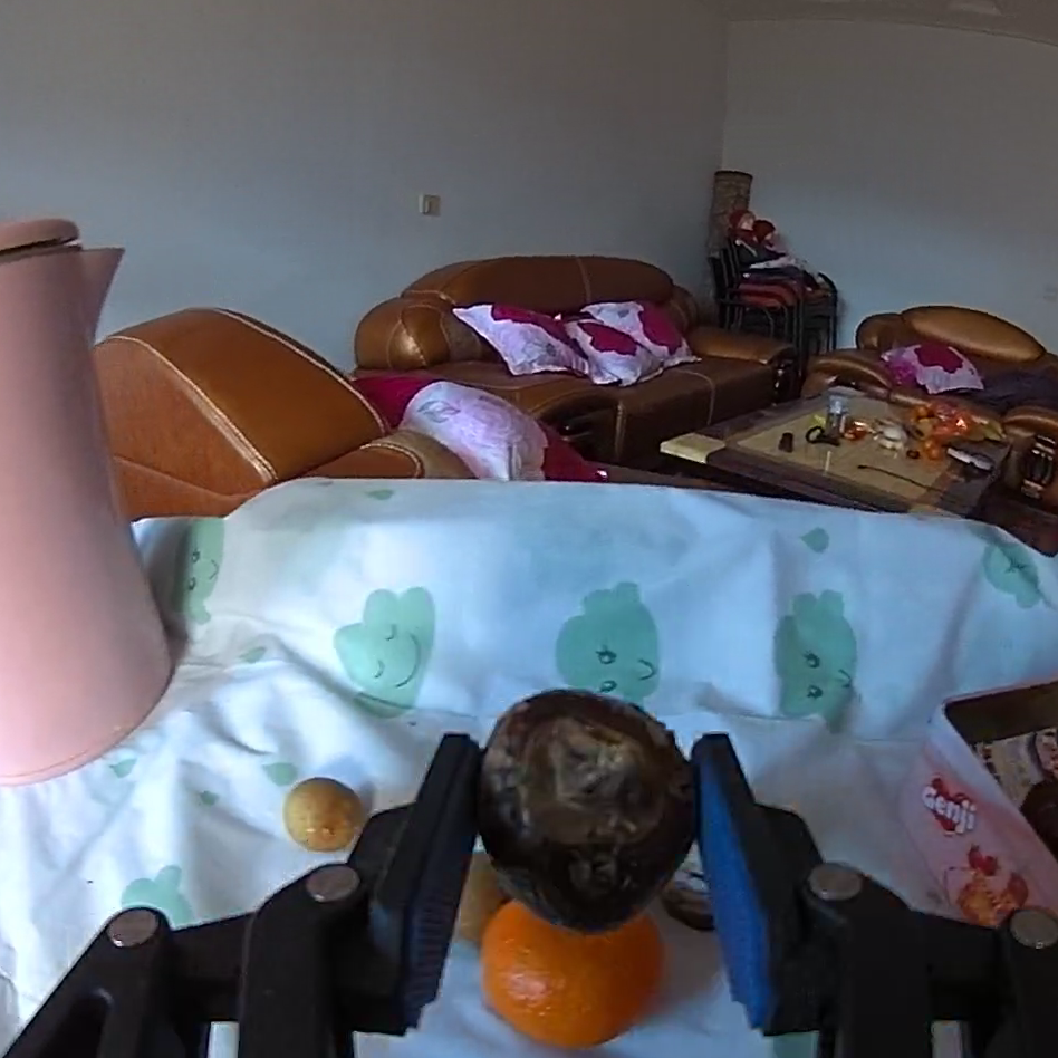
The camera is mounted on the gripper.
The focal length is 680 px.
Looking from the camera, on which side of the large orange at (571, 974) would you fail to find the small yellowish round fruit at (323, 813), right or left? Right.
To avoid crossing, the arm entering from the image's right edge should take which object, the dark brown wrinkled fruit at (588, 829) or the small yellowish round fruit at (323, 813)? The dark brown wrinkled fruit.
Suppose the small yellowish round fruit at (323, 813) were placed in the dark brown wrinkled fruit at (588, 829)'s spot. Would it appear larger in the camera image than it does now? Yes.
